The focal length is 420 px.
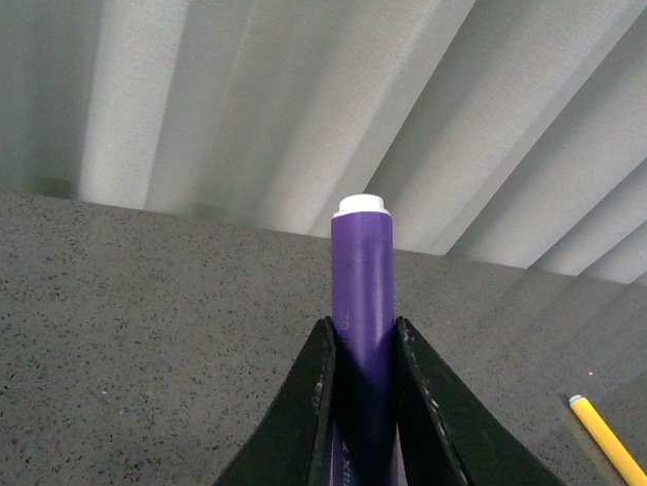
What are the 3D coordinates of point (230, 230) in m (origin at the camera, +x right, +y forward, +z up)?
(-0.083, 0.371, 0.011)

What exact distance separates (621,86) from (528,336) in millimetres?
278

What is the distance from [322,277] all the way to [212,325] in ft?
0.409

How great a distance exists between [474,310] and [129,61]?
396 millimetres

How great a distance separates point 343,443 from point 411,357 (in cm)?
2.4

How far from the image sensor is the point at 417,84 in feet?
1.111

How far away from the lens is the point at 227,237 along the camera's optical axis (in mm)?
361

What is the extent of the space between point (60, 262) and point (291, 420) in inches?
10.27

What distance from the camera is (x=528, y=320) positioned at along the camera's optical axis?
49.4 cm

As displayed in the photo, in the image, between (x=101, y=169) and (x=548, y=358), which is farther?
(x=548, y=358)

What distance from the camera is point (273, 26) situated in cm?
30.0

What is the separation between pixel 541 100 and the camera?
1.237 ft

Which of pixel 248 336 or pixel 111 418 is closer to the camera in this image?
pixel 111 418

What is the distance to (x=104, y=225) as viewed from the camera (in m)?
0.308

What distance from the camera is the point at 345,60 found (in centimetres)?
32.2

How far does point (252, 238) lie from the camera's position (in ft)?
1.233

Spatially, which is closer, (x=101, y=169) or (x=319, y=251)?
(x=101, y=169)

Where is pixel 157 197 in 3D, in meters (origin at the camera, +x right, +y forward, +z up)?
(-0.136, 0.338, 0.037)

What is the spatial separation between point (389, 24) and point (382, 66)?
28 mm

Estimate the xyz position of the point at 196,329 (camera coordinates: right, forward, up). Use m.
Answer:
(-0.084, 0.272, -0.057)

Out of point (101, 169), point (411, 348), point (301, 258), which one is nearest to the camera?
point (411, 348)

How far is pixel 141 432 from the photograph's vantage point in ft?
0.685

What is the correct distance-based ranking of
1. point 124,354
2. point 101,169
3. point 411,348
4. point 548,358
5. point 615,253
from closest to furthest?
point 411,348
point 124,354
point 101,169
point 548,358
point 615,253
